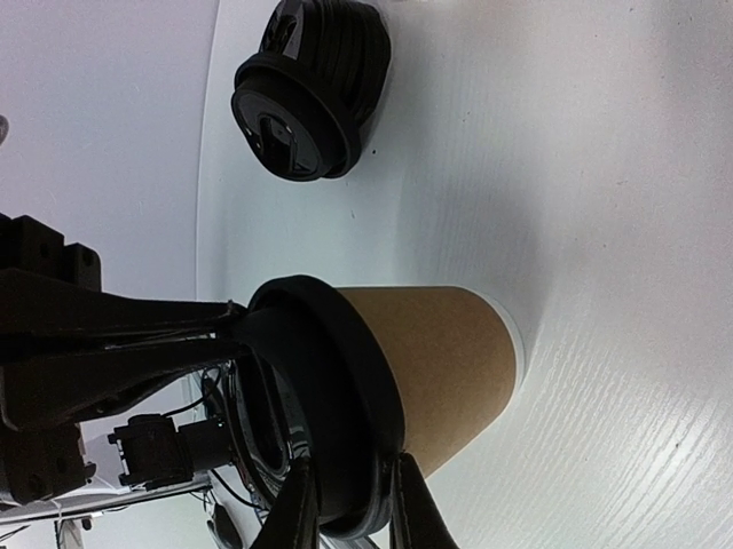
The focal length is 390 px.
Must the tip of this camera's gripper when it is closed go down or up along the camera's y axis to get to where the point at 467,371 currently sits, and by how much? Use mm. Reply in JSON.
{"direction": "up", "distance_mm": 20}

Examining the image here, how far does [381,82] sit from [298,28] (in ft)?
0.181

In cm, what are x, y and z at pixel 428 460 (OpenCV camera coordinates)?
(2.1, 5.6, 10.9)

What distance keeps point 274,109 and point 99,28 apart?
39.4 centimetres

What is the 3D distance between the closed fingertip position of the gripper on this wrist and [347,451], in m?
0.010

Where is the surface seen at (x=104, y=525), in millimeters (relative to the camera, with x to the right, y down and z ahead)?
(-609, 602, 676)

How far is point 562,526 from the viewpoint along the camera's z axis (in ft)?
0.447

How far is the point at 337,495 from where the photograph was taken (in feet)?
0.299

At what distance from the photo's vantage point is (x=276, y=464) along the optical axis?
0.368 ft

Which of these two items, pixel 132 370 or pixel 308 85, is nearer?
pixel 132 370

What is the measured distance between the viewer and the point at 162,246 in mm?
511

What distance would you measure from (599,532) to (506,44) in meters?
0.212

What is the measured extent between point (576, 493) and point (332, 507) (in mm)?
112

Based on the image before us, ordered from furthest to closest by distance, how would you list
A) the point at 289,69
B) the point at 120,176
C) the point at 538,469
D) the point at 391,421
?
the point at 120,176
the point at 289,69
the point at 538,469
the point at 391,421

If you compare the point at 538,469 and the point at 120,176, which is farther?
the point at 120,176

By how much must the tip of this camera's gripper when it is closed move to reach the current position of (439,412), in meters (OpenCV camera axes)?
(0.025, -0.012, 0.017)

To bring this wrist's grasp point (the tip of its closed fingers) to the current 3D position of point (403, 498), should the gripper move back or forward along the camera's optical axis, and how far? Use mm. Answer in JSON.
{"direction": "back", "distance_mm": 20}

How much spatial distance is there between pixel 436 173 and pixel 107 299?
0.484ft

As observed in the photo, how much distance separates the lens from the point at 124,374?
0.092m

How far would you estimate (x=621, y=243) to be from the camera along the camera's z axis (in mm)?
116

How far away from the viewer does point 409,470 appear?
0.271 feet

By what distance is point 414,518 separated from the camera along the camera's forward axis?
0.065m

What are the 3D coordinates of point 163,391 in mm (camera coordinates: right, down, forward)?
(-324, 193, 581)

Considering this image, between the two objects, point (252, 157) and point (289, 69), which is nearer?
point (289, 69)

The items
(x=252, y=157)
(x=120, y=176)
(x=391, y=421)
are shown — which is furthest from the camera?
(x=120, y=176)

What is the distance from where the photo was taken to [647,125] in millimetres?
101

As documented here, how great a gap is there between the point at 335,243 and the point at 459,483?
164mm
